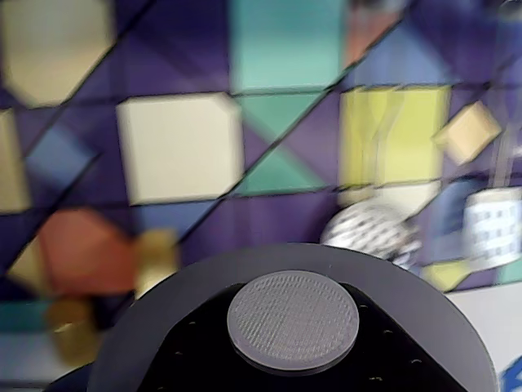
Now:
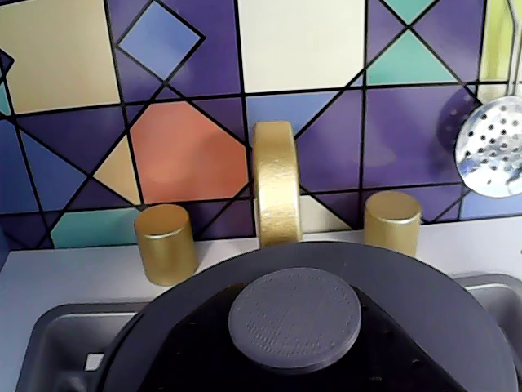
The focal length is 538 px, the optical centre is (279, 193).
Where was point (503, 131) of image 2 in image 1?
[366, 228]
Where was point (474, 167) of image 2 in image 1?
hidden
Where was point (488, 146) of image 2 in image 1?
[353, 241]
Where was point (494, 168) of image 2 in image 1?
hidden
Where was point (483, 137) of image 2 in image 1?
[348, 233]
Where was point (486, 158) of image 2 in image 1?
hidden
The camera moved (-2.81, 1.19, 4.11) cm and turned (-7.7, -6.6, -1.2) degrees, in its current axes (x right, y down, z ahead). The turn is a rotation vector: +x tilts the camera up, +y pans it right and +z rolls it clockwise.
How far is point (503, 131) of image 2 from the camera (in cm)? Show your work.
Match in image 1: (366, 228)
Lens distortion: too large to triangulate
Estimated depth ~ 27.5 cm
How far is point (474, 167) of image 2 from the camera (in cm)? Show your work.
Match in image 1: hidden, so can't triangulate
Estimated depth ~ 28.2 cm
